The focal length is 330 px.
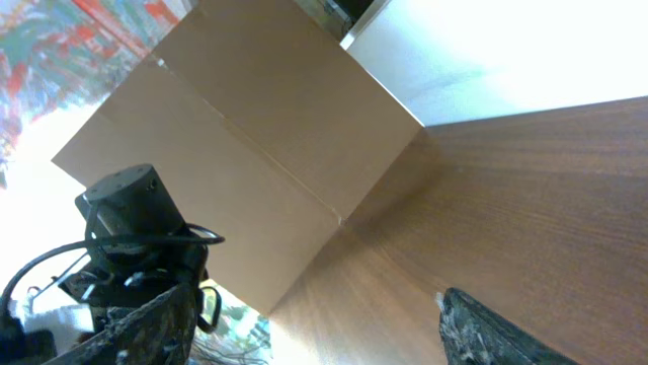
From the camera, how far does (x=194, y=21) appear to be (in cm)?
94.3

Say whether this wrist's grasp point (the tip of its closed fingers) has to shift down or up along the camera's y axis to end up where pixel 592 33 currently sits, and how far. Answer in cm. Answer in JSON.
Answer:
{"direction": "up", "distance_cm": 24.5}

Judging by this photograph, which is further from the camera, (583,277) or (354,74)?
(354,74)

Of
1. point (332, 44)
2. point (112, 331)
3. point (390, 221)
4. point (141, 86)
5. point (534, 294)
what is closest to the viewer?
point (112, 331)

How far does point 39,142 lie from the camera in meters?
2.154

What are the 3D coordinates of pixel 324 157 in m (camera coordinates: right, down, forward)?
(0.011, -0.077, 1.035)

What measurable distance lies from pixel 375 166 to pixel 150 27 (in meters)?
2.078

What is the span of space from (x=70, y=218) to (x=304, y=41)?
7.052 feet

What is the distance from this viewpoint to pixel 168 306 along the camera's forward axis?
7.8 centimetres

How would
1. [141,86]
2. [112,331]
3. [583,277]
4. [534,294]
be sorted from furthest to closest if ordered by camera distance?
[141,86], [534,294], [583,277], [112,331]

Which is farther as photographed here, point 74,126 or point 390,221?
point 74,126

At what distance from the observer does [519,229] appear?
49.1 centimetres

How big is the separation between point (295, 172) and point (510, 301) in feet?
2.316

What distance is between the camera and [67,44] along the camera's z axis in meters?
2.165

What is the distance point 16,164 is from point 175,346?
2832 mm

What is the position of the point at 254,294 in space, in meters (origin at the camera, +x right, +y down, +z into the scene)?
(-0.209, 0.353, 1.034)

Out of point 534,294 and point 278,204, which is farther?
point 278,204

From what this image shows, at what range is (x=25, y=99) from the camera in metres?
2.126

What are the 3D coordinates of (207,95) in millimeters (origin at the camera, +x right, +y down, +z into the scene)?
(-333, -252, 957)

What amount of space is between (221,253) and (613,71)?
979mm

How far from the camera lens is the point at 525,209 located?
1.667ft

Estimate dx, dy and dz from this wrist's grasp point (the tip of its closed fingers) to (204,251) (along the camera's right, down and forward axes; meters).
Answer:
(-0.117, 0.035, 0.233)

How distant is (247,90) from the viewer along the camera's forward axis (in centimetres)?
97.7

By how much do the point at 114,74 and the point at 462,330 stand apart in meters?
2.714

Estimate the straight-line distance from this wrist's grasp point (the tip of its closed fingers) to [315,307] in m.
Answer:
0.792

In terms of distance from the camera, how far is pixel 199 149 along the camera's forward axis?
0.963m

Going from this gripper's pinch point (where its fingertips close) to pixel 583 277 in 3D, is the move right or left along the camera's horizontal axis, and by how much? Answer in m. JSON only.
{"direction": "right", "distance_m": 0.302}
